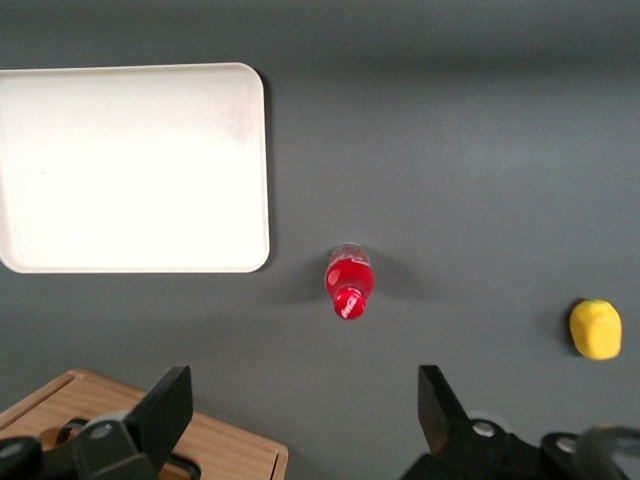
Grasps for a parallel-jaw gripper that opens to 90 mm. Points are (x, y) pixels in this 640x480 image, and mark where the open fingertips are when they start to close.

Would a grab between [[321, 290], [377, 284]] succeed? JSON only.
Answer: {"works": true}

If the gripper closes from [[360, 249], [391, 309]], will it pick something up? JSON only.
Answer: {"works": false, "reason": "misses"}

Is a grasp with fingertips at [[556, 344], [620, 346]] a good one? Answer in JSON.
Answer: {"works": true}

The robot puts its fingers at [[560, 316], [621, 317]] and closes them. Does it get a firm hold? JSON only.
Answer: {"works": true}

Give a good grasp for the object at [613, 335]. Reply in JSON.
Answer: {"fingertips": [[574, 354], [601, 294]]}

